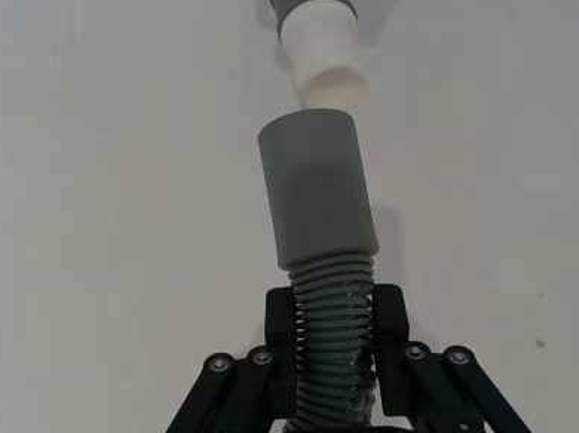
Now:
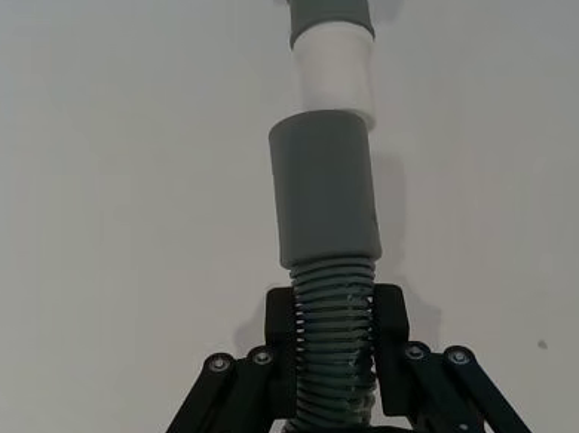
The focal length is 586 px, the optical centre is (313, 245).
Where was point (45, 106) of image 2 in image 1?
[49, 120]
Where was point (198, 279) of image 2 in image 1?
[196, 279]
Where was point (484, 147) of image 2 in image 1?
[467, 155]
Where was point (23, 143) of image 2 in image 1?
[28, 154]
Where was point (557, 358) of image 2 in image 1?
[545, 350]
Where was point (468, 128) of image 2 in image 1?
[451, 137]
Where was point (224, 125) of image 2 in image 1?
[220, 136]
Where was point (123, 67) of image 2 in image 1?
[124, 85]
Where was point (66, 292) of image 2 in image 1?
[69, 292]
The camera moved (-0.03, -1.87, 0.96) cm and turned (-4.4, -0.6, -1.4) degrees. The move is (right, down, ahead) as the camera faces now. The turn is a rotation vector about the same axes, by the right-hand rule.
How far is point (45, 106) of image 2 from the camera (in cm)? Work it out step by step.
Same point in image 1: (49, 120)
Lens distortion: small
Corrected for the turn = (49, 120) rotated by (4.4, 0.6, 1.4) degrees = (55, 66)
Disparity in y = 66 - 106 = -40 px
Pixels from centre = 66 - 245 = -179 px
Depth = (focal length × move down - pixels from centre × move ahead) / disparity = (586 × (-1.87) - (-179) × 0.96) / (-40) = (-1095.82 - (-171.84)) / (-40) = -923.98 / (-40) = 23.1 cm
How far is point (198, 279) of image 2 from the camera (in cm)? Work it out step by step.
Same point in image 1: (196, 279)
Lens distortion: small
Corrected for the turn = (196, 279) rotated by (4.4, 0.6, 1.4) degrees = (202, 231)
Disparity in y = 231 - 279 = -48 px
Pixels from centre = 231 - 245 = -14 px
Depth = (focal length × move down - pixels from centre × move ahead) / disparity = (586 × (-1.87) - (-14) × 0.96) / (-48) = (-1095.82 - (-13.44)) / (-48) = -1082.38 / (-48) = 22.5 cm
